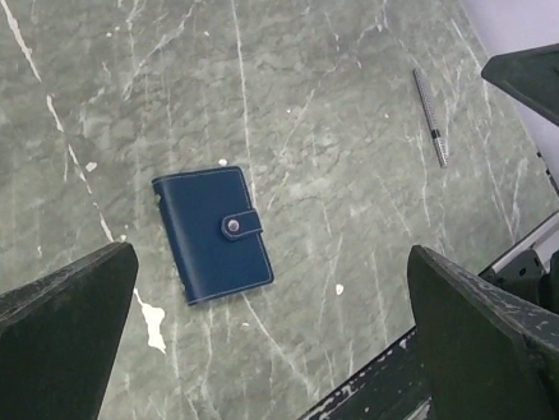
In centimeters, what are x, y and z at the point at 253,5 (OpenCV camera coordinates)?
(-2.7, -21.3, 51.4)

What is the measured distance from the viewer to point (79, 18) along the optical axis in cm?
41.4

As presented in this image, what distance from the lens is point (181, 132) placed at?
0.43 metres

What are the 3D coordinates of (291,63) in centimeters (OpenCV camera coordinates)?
(1.3, -15.4, 51.9)

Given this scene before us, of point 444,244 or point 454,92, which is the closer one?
point 444,244

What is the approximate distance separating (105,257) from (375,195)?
42.6 cm

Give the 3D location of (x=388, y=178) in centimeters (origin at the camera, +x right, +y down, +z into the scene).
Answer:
(11.9, -3.5, 54.4)

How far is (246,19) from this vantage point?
0.51m

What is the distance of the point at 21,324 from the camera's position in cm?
8.9

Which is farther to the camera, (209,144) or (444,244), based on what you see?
(444,244)

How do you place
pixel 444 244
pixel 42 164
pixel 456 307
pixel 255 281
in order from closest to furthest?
pixel 456 307 → pixel 42 164 → pixel 255 281 → pixel 444 244

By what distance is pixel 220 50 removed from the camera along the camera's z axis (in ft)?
1.56

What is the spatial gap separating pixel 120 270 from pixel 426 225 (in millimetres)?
465

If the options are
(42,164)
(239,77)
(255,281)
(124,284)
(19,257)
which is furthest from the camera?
(239,77)

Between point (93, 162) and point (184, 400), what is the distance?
0.633 ft

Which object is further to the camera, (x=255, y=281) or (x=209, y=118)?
(x=209, y=118)

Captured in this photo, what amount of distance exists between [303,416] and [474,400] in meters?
0.35

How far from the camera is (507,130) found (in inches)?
27.07

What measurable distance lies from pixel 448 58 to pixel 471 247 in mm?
261

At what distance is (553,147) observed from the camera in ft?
2.47

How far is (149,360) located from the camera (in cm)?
37.1

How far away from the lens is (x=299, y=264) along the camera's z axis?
45.7 centimetres

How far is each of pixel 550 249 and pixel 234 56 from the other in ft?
1.60
